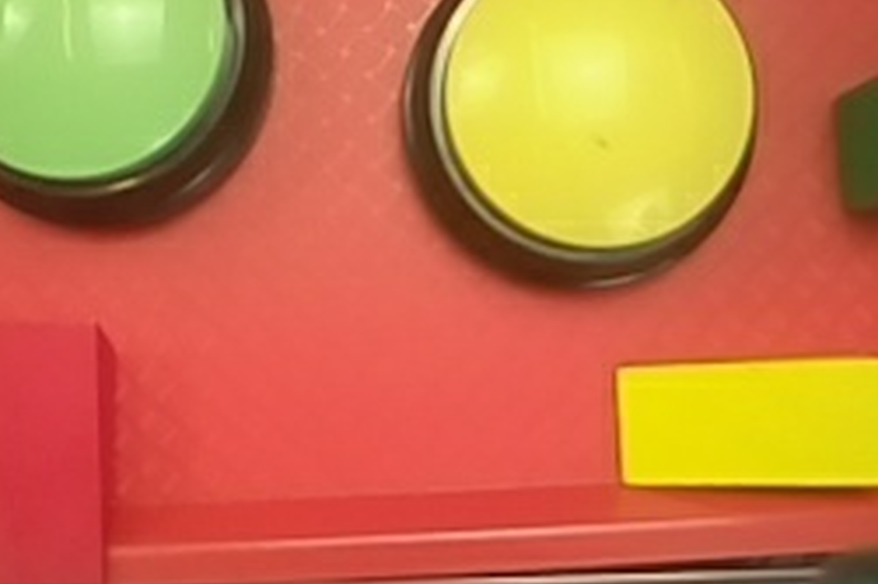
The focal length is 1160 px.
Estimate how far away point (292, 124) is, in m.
0.30
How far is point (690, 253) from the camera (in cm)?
29.4
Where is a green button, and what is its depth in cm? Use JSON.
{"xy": [82, 36], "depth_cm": 26.5}
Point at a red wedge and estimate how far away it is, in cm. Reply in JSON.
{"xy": [40, 459], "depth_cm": 27.5}
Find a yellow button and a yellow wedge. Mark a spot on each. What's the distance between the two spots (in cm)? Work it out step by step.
Yellow button: at (596, 99), depth ≈ 26.4 cm
Yellow wedge: at (757, 424), depth ≈ 28.0 cm
Gap in the image plane ≈ 8.7 cm
Depth gap = 28.0 - 26.4 = 1.6 cm
Straight-line distance = √(gap in the image plane² + depth gap²) = √(8.7² + 1.6²) = 8.8 cm
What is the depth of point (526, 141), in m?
0.27
